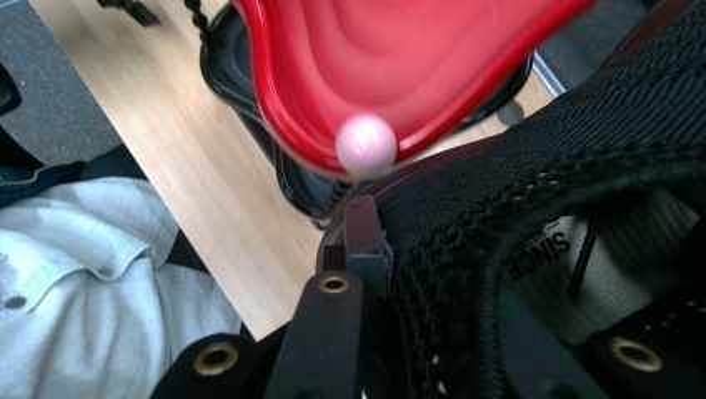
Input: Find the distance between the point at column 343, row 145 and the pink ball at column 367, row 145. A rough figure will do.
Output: 12 millimeters
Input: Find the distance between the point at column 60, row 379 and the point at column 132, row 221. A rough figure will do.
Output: 226 millimeters
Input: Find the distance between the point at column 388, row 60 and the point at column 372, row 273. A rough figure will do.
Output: 165 millimeters
